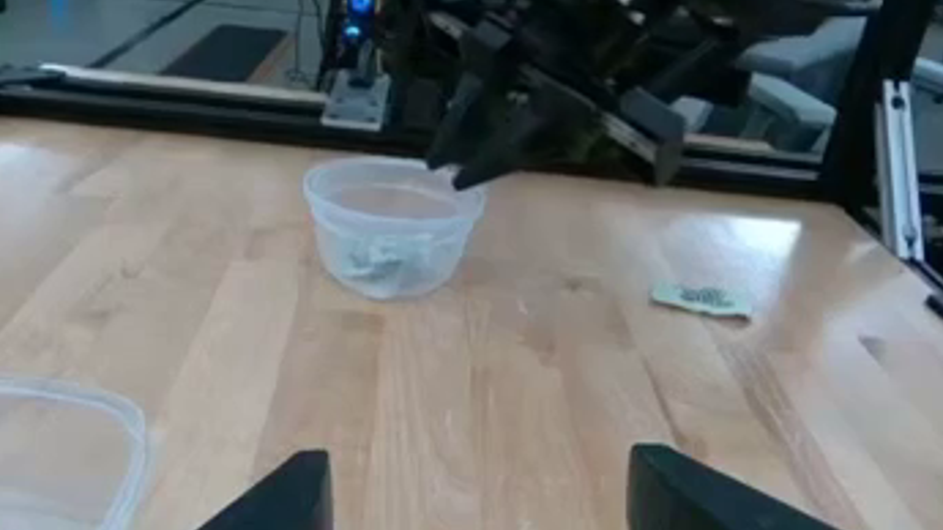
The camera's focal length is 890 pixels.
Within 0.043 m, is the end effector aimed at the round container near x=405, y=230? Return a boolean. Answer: False
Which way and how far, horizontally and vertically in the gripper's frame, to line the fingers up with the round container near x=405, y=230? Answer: It's 0.005 m left and 0.065 m down in the gripper's frame.
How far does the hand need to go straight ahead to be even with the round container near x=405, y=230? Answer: Looks like 0.382 m.
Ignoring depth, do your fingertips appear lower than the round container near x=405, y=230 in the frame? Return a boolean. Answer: True.
